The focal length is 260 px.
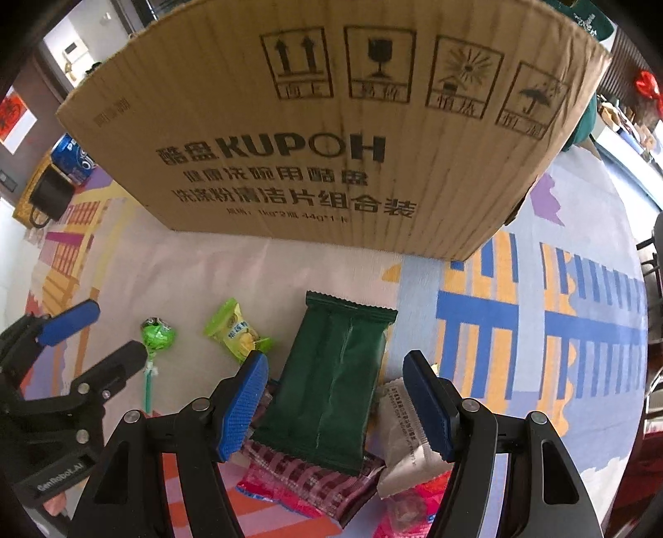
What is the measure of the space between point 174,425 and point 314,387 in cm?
6.8

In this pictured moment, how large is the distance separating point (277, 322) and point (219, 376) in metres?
0.054

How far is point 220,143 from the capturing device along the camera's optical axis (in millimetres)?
81

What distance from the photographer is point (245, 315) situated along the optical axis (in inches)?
6.15

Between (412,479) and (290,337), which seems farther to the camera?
(290,337)

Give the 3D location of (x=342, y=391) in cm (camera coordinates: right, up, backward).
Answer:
(0.3, -5.0, -11.4)

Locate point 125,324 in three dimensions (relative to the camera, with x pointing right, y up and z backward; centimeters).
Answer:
(-18.2, -3.4, -16.4)

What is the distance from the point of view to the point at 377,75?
0.048m

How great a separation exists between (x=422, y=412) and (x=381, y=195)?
89 millimetres

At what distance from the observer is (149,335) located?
0.136 m

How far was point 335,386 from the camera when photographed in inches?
4.55

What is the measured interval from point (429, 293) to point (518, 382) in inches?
3.39

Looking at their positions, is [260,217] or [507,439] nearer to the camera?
[507,439]

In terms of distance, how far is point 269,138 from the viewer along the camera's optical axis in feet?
0.254

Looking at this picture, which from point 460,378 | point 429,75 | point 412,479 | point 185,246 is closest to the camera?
point 429,75

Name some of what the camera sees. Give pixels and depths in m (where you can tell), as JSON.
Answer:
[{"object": "light green candy", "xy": [235, 331], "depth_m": 0.139}, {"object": "black mug", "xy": [49, 194]}, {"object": "dark green packet", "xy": [331, 380], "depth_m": 0.117}]

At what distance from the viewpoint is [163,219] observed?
0.525 feet

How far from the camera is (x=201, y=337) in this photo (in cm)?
15.5
